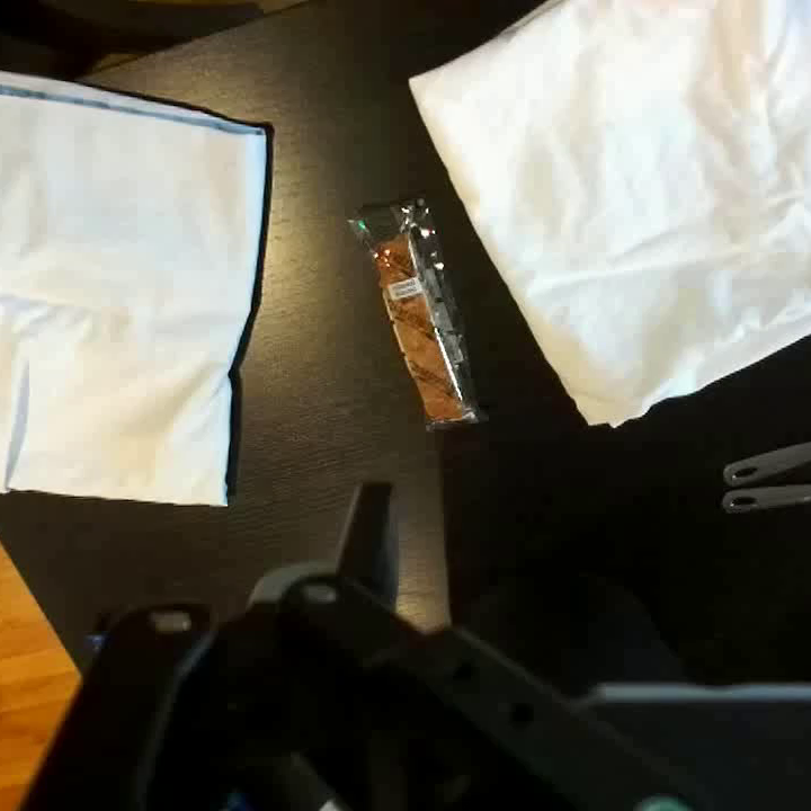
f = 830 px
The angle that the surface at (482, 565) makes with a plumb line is 90 deg.
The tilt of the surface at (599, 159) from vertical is 87 deg.
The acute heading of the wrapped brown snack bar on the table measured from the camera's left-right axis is 73 deg.
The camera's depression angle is 66 deg.
